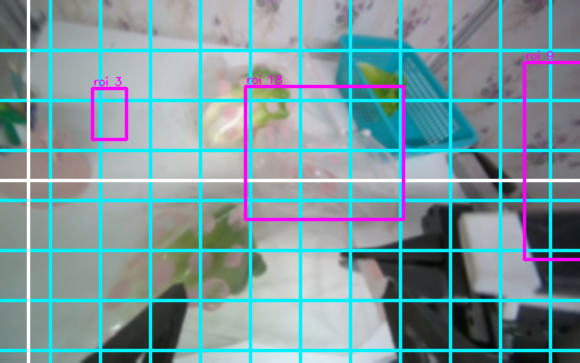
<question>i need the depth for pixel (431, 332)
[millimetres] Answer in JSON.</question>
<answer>{"estimate_mm": 66}</answer>
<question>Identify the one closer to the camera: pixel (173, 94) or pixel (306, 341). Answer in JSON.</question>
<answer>{"estimate": "pixel (306, 341)"}</answer>
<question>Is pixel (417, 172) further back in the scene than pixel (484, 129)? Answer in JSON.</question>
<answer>{"estimate": false}</answer>
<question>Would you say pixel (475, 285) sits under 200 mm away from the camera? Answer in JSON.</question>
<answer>{"estimate": true}</answer>
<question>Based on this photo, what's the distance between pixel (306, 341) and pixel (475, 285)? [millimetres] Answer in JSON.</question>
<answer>{"estimate_mm": 292}</answer>
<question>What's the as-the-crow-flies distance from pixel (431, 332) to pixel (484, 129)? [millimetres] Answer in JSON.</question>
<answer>{"estimate_mm": 880}</answer>
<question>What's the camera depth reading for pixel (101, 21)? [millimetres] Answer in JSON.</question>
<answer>{"estimate_mm": 467}</answer>
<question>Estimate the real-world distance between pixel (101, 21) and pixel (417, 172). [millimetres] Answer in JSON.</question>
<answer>{"estimate_mm": 840}</answer>
